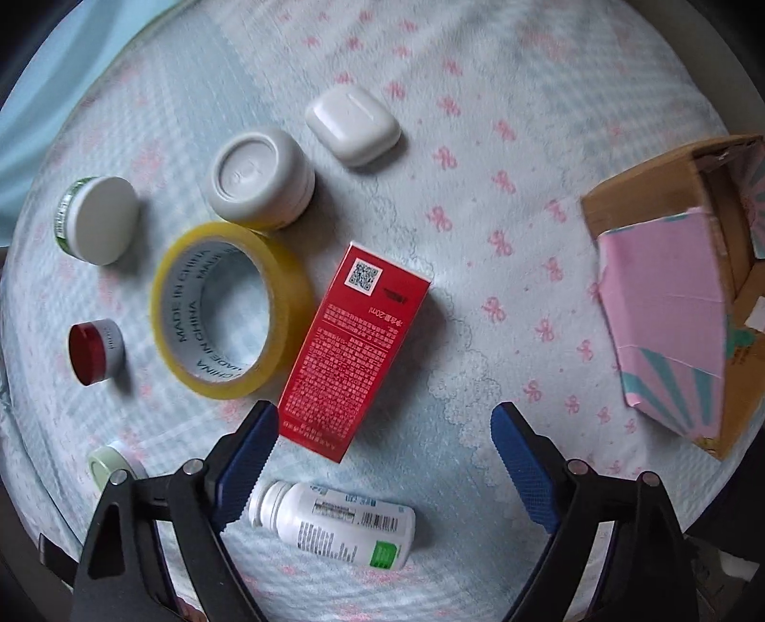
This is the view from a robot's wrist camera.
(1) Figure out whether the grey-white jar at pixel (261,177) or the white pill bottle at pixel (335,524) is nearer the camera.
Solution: The grey-white jar
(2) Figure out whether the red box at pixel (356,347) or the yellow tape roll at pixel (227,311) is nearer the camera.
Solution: The red box
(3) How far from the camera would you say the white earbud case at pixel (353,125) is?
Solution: Roughly 13.9 centimeters
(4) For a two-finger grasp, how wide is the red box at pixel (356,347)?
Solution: Roughly 4.1 centimeters
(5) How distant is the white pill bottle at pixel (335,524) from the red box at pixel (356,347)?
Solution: Roughly 11.5 centimeters
